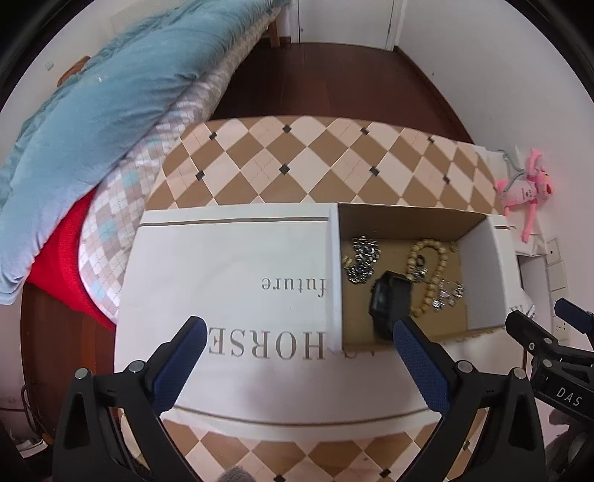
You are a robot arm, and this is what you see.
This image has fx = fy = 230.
What's nearer the camera in this picture, the black smartwatch at <388, 296> or pixel <328, 133>? Tell me briefly.
Looks like the black smartwatch at <388, 296>.
Please report the distance between the lens and the checked table at <297, 159>. Tell me briefly.
It's roughly 29.1 cm from the lens.
Range to pixel <284, 323>? Tell me briefly.
Maybe 22.1 cm.
Is pixel <377, 310> set back farther from the camera than pixel <269, 141>? Reply YES or NO.
NO
Camera distance of the open cardboard box at <408, 219>? Tell me briefly.
The depth is 20.3 cm.
Measure the straight-line distance from pixel <460, 128> to the checked table at <297, 159>. Tell me briefly.
Roughly 120.6 cm in a straight line.
